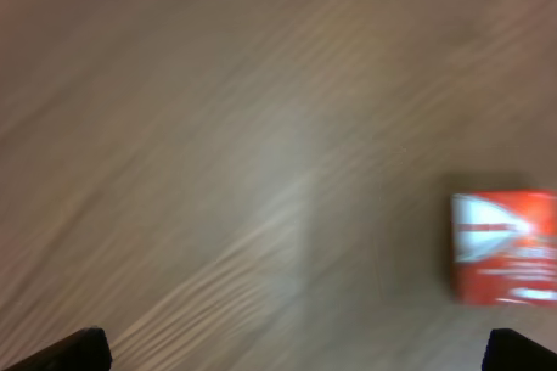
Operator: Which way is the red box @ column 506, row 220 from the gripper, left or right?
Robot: right
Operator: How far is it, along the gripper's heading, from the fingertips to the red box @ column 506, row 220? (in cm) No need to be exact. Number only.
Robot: 20
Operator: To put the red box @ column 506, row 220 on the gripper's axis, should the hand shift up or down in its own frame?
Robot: down
